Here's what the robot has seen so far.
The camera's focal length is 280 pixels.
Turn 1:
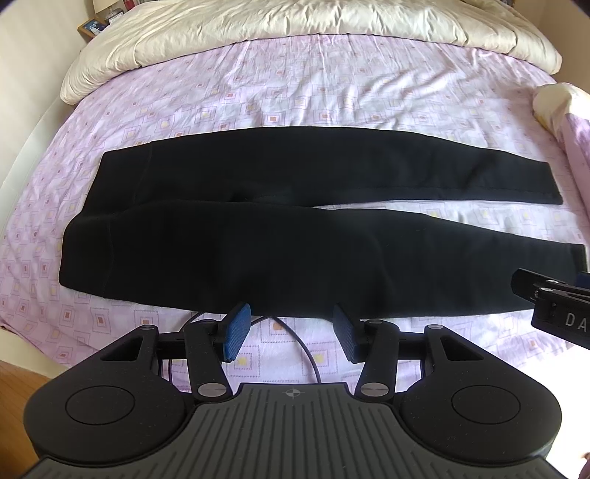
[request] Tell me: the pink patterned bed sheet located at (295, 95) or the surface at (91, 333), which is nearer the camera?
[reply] The surface at (91, 333) is closest.
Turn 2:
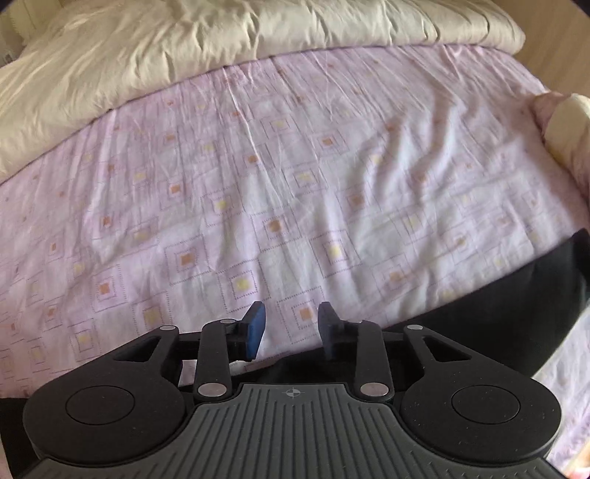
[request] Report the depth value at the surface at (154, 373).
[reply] Around 0.063 m.
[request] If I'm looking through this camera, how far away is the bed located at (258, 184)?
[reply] The depth is 0.267 m.
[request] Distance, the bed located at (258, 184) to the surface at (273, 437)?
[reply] Around 0.244 m, point to point.
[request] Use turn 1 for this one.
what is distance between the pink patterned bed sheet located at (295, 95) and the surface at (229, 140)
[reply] 0.155 m or so.
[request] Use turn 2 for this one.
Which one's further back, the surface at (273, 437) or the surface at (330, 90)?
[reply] The surface at (330, 90) is further away.
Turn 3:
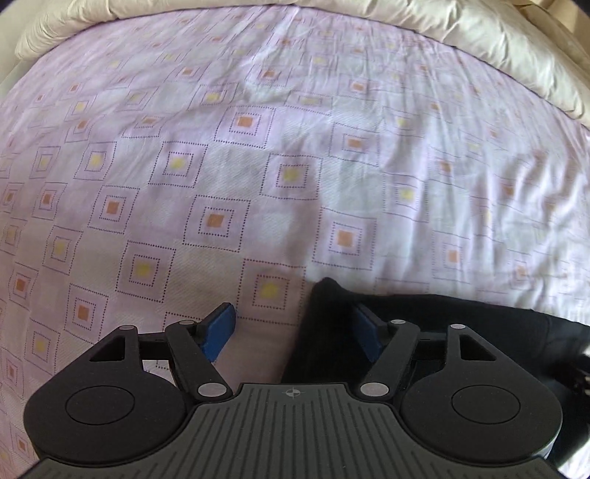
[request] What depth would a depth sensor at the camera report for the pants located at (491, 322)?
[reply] Depth: 0.146 m.
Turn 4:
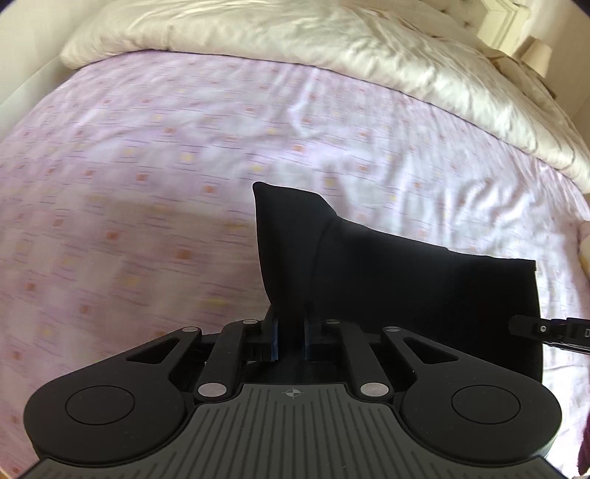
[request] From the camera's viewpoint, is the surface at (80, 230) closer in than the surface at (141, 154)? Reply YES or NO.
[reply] YES
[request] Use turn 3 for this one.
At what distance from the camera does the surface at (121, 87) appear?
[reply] It's roughly 0.221 m from the lens.
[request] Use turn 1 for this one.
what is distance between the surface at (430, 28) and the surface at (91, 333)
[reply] 1.017 m or so.
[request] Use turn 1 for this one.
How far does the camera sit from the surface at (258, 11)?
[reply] Estimated at 0.526 m.
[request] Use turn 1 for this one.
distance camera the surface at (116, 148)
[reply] It's roughly 0.445 m from the lens.
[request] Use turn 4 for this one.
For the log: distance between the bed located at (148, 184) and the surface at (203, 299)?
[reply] Close to 0.153 m.
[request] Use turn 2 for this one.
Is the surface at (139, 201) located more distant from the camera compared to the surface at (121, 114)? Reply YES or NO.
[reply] NO
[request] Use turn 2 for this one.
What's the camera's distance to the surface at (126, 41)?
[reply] About 0.296 m from the camera.
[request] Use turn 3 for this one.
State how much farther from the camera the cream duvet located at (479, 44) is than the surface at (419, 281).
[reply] Around 0.102 m deeper.
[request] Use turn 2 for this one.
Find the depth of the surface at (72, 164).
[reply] The depth is 0.284 m.
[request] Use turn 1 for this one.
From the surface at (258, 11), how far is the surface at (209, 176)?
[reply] Just about 0.543 m.
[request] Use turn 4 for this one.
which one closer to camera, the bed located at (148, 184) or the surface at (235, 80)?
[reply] The bed located at (148, 184) is closer to the camera.
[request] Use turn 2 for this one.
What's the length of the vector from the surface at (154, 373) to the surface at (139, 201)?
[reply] That's roughly 0.245 m.
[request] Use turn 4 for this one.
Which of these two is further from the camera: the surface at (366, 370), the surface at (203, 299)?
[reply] The surface at (203, 299) sits farther back.
